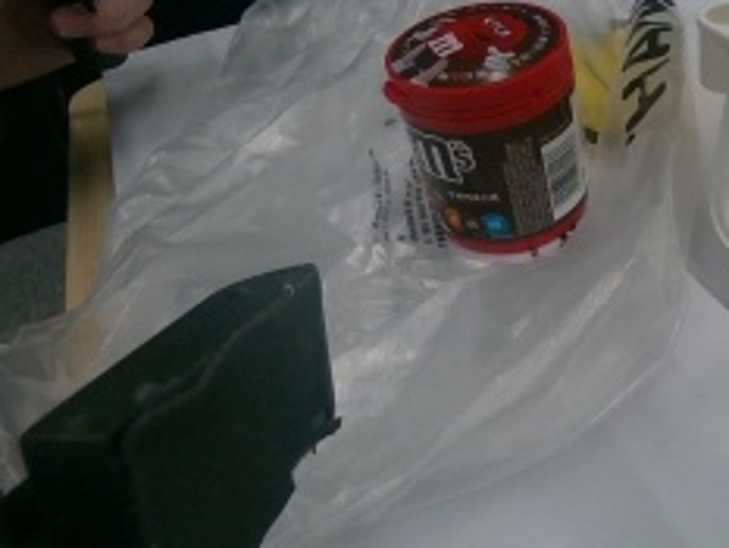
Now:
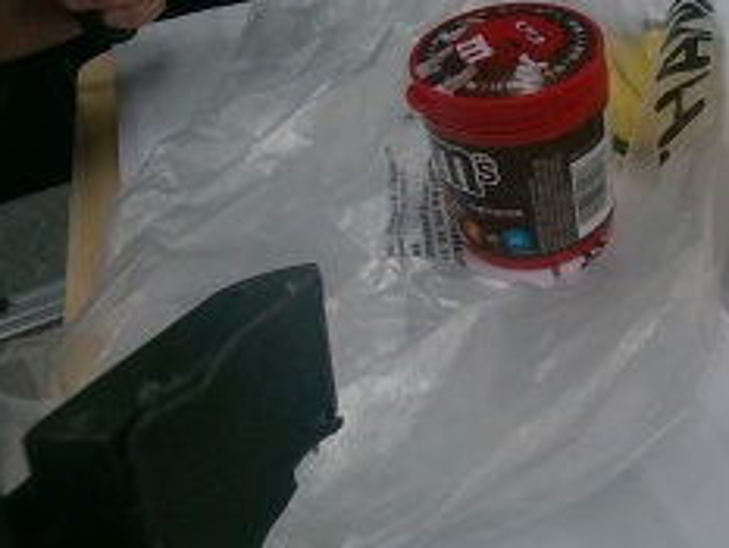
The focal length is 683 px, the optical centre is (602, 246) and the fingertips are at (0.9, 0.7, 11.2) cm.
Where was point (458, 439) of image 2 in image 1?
[442, 395]
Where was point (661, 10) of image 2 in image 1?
[626, 9]
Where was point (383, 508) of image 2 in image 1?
[373, 462]
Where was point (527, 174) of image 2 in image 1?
[501, 159]
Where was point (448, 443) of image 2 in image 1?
[433, 399]
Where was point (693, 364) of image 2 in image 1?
[661, 319]
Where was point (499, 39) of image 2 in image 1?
[468, 34]
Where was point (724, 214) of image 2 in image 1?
[687, 186]
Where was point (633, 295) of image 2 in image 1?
[599, 253]
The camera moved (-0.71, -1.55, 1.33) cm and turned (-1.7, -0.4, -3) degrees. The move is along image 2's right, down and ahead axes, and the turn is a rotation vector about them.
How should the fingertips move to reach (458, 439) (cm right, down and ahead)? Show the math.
Same point in image 1: (442, 395)
Lens distortion: small
With the camera's turn undone = (442, 395) rotated by (1.7, 0.4, 3) degrees = (441, 365)
Parallax in y = 365 − 439 = -74 px
Pixels from centre = 365 − 246 = 119 px
Depth = (focal length × move down − pixels from centre × move ahead) ÷ parallax = (683 × (-1.55) − 119 × 1.33) ÷ (-74) = (-1058.65 − 158.27) ÷ (-74) = -1216.92 ÷ (-74) = 16.4 cm
Right of the camera = (x − centre x) × depth ÷ focal length = (458 − 602) × 16.4 ÷ 683 = -3.5 cm
Down from the camera = (y − centre y) × depth ÷ focal length = (439 − 246) × 16.4 ÷ 683 = 4.6 cm
From the fingertips = (right, down, depth) − fingertips = (-3.5, 4.6, 16.4) − (0.9, 0.7, 11.2) = (-4.4, 3.9, 5.2) cm
Is that point where the fingertips would close? no
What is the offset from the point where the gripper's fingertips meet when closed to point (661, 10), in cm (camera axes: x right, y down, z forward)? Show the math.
Same point in image 1: (626, 9)
Lens distortion: small
With the camera's turn undone = (626, 9) rotated by (1.7, 0.4, 3) degrees = (644, -12)
Parallax in y = -12 − 10 = -22 px
Pixels from centre = -12 − 246 = -258 px
Depth = (focal length × move down − pixels from centre × move ahead) ÷ parallax = (683 × (-1.55) − (-258) × 1.33) ÷ (-22) = (-1058.65 − (-343.14)) ÷ (-22) = -715.51 ÷ (-22) = 32.5 cm
Right of the camera = (x − centre x) × depth ÷ focal length = (661 − 602) × 32.5 ÷ 683 = 2.8 cm
Down from the camera = (y − centre y) × depth ÷ focal length = (10 − 246) × 32.5 ÷ 683 = -11.2 cm
From the fingertips = (right, down, depth) − fingertips = (2.8, -11.2, 32.5) − (0.9, 0.7, 11.2) = (1.9, -11.9, 21.3) cm
Is that point where the fingertips would close? no
